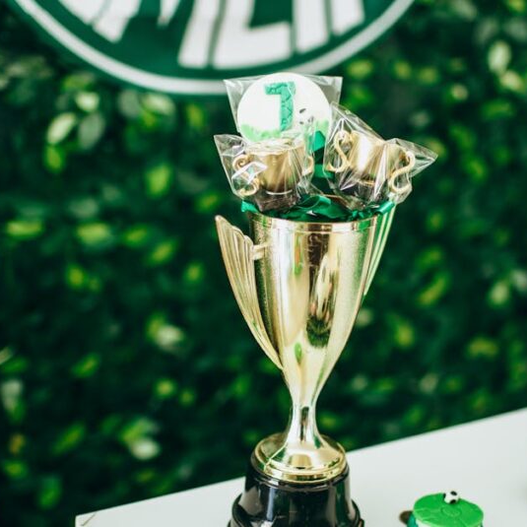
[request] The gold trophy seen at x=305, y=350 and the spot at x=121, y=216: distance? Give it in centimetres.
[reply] About 44.7 cm, straight-line.
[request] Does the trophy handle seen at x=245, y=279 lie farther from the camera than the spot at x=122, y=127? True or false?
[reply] false
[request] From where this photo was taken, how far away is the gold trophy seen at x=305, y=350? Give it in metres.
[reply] It's 0.814 m away.
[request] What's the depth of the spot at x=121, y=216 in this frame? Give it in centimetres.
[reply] It's about 119.5 cm away.
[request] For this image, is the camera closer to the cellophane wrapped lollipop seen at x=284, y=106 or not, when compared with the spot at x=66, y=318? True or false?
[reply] true
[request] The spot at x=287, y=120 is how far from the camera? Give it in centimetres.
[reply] 78.8 cm or so.
